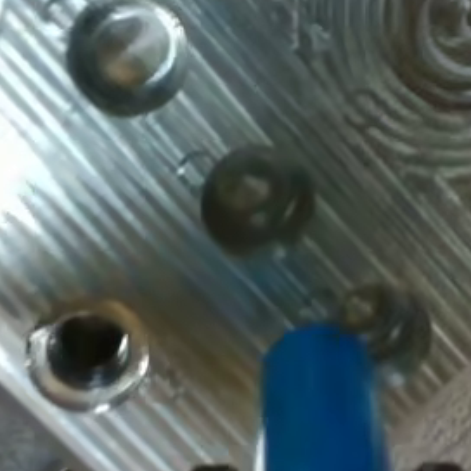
How wide is the metal fixture seen at (89, 357), for grasping purposes?
1.9 centimetres
What's the camera depth reading for the metal fixture seen at (89, 357)?
17.1 centimetres
